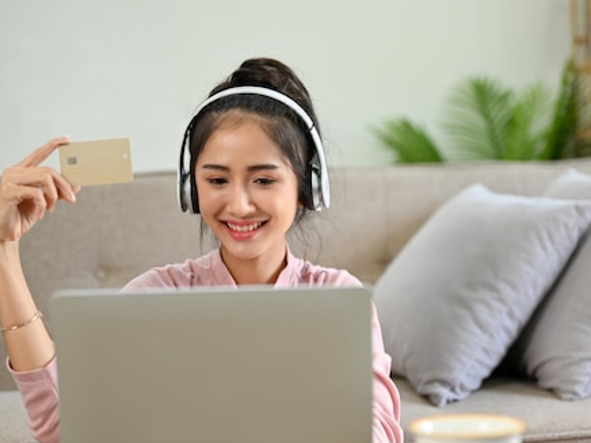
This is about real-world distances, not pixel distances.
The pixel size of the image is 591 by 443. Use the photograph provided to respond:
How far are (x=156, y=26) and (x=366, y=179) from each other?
84.2 inches

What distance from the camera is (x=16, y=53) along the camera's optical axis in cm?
446

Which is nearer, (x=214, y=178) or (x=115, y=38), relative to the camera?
(x=214, y=178)

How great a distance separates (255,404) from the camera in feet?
3.04

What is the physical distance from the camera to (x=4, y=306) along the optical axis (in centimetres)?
123

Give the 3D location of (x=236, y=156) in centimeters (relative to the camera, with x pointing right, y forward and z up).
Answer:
(-8, 155, 9)

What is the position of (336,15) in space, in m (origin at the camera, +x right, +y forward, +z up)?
(0.17, 4.66, 0.85)

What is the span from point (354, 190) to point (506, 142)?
2.05 meters

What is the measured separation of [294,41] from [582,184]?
237cm

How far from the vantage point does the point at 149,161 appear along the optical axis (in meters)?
4.55

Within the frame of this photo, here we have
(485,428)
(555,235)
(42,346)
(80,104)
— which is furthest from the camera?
(80,104)

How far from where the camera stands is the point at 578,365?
2.11 meters

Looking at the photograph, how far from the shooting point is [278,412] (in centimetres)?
93

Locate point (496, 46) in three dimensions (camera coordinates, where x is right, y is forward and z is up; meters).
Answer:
(0.85, 4.74, 0.74)

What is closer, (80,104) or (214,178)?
(214,178)

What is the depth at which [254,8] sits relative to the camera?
15.1 ft

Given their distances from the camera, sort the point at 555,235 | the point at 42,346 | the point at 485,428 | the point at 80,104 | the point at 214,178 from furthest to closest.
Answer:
the point at 80,104 → the point at 555,235 → the point at 214,178 → the point at 42,346 → the point at 485,428

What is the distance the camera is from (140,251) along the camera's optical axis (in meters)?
2.52

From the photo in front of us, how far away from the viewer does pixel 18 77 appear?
4.46 meters

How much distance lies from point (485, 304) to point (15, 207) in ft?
3.87

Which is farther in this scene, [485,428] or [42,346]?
[42,346]

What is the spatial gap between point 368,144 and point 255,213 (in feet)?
10.5

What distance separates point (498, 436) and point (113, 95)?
3874 mm
